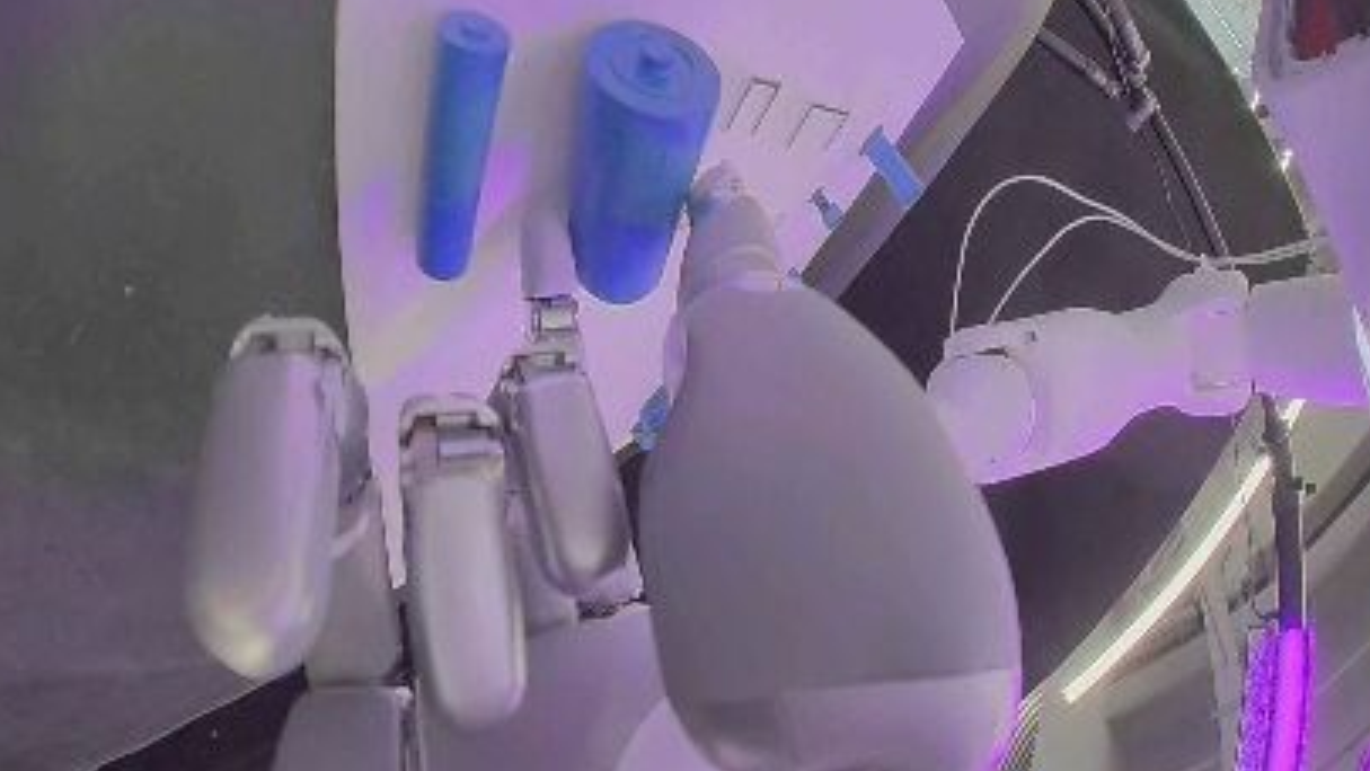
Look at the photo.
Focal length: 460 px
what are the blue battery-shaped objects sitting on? They're on a smooth white surface that looks purple in places from the lighting.
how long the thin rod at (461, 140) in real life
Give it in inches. 1.9 inches
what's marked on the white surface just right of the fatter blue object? dark, open-ended rectangular outlines
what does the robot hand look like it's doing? It seems to be grasping or about to grasp the larger blue battery-shaped object between its thumb and a finger.
